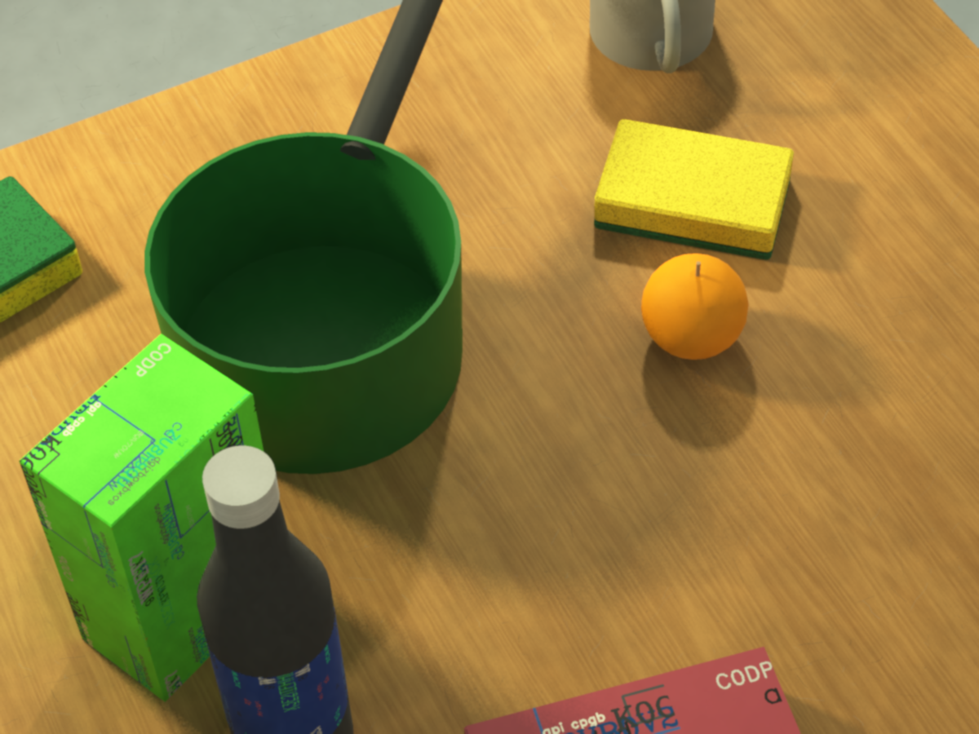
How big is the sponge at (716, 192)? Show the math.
Physical span ≈ 10.8 cm
Endpoints: (603, 171), (783, 205)
Apparent span = √((783 − 603)² + (205 − 171)²) = 183 px
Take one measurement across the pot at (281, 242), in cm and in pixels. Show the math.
Physical span ≈ 17.0 cm
Endpoints: (144, 253), (459, 229)
Apparent span = √((459 − 144)² + (253 − 229)²) = 316 px
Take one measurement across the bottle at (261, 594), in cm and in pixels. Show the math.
Physical span ≈ 5.9 cm
Endpoints: (197, 606), (330, 583)
Apparent span = √((330 − 197)² + (606 − 583)²) = 135 px
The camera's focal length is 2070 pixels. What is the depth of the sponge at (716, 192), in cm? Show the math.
Distance = focal length × physical span / apparent span = 2070 × 10.8 / 183 = 122.2 cm
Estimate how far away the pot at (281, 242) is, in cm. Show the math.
Distance = focal length × physical span / apparent span = 2070 × 17.0 / 316 = 111.4 cm
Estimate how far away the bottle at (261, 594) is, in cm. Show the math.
Distance = focal length × physical span / apparent span = 2070 × 5.9 / 135 = 90.5 cm
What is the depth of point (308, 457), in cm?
111.9
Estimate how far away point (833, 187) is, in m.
1.253
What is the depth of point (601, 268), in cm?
121.8
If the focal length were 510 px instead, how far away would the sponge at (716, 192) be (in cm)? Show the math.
Distance = focal length × physical span / apparent span = 510 × 10.8 / 183 = 30.1 cm
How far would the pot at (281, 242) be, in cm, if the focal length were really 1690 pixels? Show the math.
Distance = focal length × physical span / apparent span = 1690 × 17.0 / 316 = 90.9 cm
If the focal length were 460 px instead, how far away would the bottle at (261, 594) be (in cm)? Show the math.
Distance = focal length × physical span / apparent span = 460 × 5.9 / 135 = 20.1 cm
